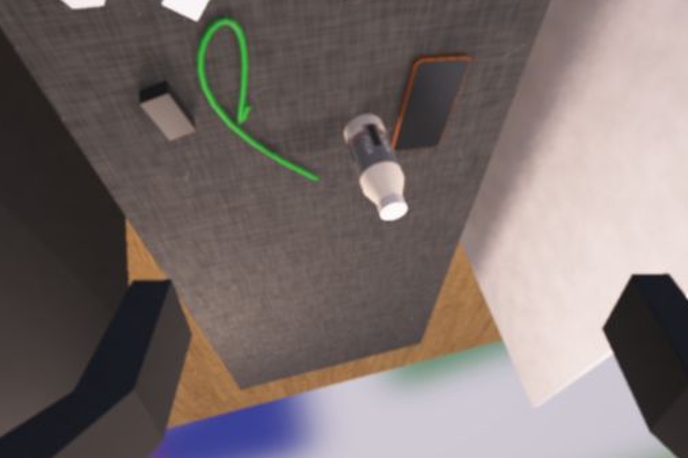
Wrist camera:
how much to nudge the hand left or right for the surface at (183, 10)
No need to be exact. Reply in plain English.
Probably 141 mm to the left.
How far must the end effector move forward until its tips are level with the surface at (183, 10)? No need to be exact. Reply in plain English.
It's 357 mm.
